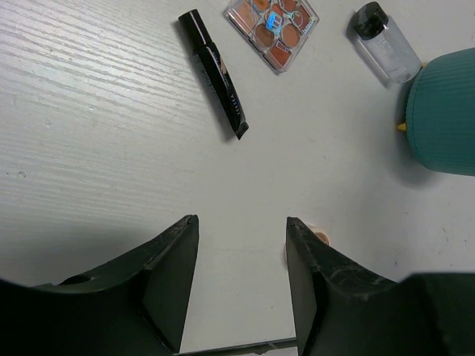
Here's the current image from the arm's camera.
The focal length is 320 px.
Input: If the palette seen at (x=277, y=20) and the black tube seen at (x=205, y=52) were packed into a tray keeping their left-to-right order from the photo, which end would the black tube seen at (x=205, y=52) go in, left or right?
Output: left
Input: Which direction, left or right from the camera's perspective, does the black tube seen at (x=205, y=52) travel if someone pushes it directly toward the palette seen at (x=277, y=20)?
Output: right
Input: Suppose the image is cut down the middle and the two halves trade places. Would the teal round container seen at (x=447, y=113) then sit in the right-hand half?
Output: no
